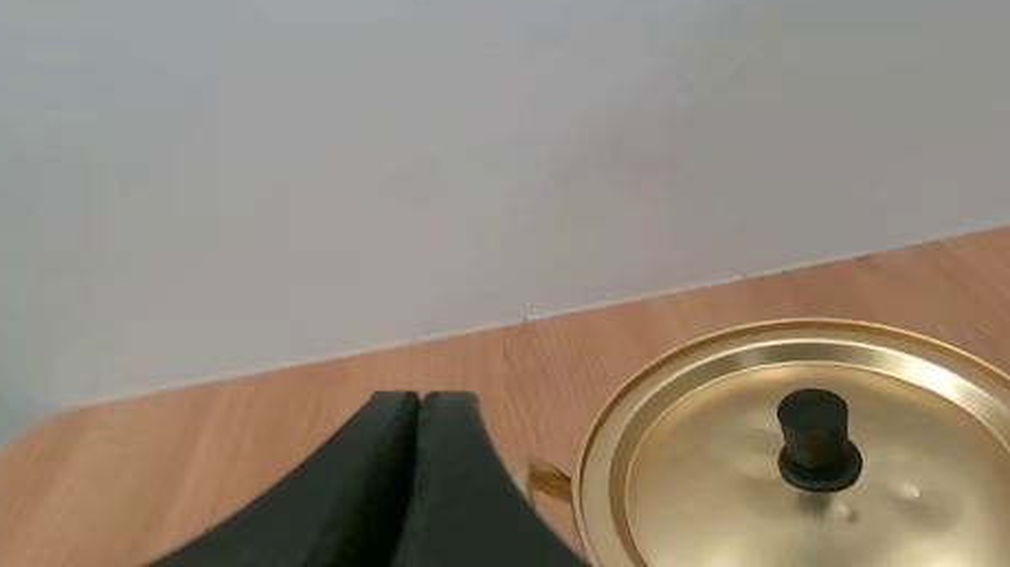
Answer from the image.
Prompt: I need the width of the black knob at pixel 820,458. Report lengths in cm. No need to be exact.
Response: That'd be about 2 cm.

Prompt: Roughly how long would you say the black knob at pixel 820,458 is in cm? No need to be exact.
Response: 3 cm.

Prompt: What distance is the lid at pixel 848,499 from the camera at in cm? No need to be exact.
Response: It's 27 cm away.

